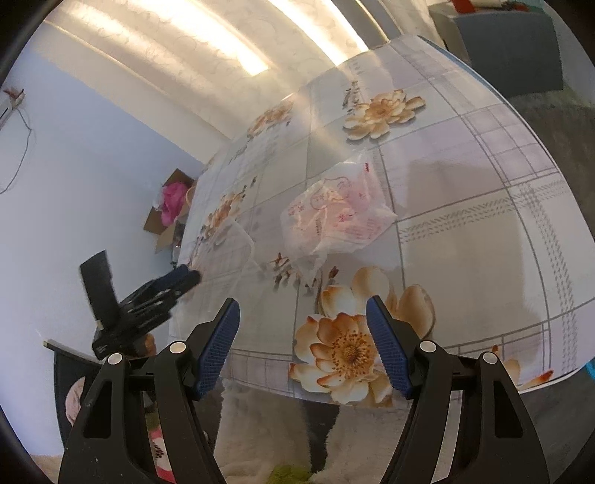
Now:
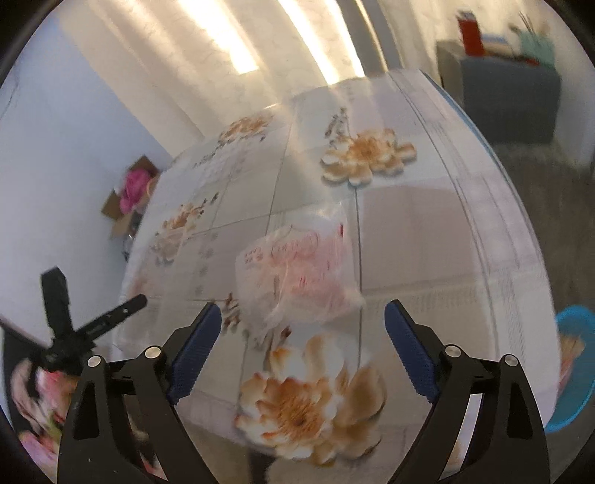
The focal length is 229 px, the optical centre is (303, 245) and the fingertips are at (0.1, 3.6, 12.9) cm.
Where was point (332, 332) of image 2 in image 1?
[376, 262]
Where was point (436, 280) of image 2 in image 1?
[462, 200]
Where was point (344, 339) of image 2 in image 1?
[387, 266]
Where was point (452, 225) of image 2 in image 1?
[468, 153]
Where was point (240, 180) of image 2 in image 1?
[275, 161]
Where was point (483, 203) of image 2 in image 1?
[494, 131]
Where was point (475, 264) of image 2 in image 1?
[496, 181]
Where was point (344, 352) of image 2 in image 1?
[389, 277]
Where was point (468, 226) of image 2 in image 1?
[483, 153]
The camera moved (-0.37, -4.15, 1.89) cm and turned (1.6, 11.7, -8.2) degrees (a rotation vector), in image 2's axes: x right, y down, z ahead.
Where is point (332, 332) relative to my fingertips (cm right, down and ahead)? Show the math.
In image 1: (376, 262)
Lens distortion: small
Without the rotation = (376, 262) rotated by (-1.6, -11.7, 8.2) degrees = (324, 274)
Parallax in y = 274 - 332 = -58 px
Pixels from centre = 274 - 245 = 29 px
Depth = (focal length × move down - pixels from centre × move ahead) / parallax = (229 × (-4.15) - 29 × 1.89) / (-58) = (-950.35 - 54.81) / (-58) = -1005.16 / (-58) = 17.3 cm
Right of the camera ≈ 2.3 cm
Down from the camera ≈ 6.9 cm
From the fingertips = (right, down, depth) - fingertips = (2.3, 6.9, 17.3) - (0.1, 3.6, 12.9) = (2.2, 3.3, 4.4) cm
Is that point where the fingertips would close? no
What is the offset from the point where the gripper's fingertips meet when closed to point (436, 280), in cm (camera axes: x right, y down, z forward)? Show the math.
In image 1: (462, 200)
Lens distortion: too large to triangulate
Depth ≈ 14.8 cm
Right of the camera ≈ 9.8 cm
Down from the camera ≈ 2.6 cm
From the fingertips = (right, down, depth) - fingertips = (9.8, 2.6, 14.8) - (0.1, 3.6, 12.9) = (9.7, -1.0, 1.9) cm
Is that point where the fingertips would close? no
